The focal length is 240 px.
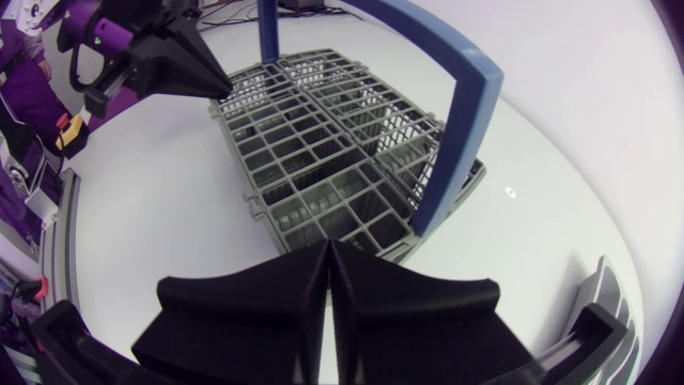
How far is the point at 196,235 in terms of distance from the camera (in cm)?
23.7

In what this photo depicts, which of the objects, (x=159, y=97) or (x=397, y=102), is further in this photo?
(x=159, y=97)

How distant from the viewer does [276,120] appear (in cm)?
18.4

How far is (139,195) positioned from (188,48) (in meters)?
0.225

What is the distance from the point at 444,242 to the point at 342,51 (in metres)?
0.473

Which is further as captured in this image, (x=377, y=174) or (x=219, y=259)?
(x=219, y=259)

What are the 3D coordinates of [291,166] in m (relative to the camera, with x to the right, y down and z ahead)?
(-0.027, -0.009, 0.161)

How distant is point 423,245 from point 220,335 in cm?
24.4

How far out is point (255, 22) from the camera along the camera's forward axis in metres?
0.690

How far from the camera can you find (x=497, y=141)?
1.163 ft

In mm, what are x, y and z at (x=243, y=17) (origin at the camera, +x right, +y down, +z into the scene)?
(-350, -640, 753)

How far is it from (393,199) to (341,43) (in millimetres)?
554

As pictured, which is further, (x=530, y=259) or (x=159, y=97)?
(x=159, y=97)

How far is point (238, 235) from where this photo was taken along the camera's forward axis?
241 millimetres

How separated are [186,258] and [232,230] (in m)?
0.063

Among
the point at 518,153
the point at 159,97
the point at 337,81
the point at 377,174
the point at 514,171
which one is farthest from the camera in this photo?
the point at 159,97

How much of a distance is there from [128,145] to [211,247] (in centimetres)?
28.5

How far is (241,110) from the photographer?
190 mm

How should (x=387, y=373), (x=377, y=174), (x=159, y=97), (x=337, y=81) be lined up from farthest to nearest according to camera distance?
(x=159, y=97)
(x=337, y=81)
(x=377, y=174)
(x=387, y=373)

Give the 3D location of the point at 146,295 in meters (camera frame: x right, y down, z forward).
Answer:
(-0.203, 0.127, 0.186)

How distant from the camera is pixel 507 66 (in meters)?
0.409

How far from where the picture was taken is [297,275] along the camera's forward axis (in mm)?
59

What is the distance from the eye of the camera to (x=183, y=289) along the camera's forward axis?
0.119 feet
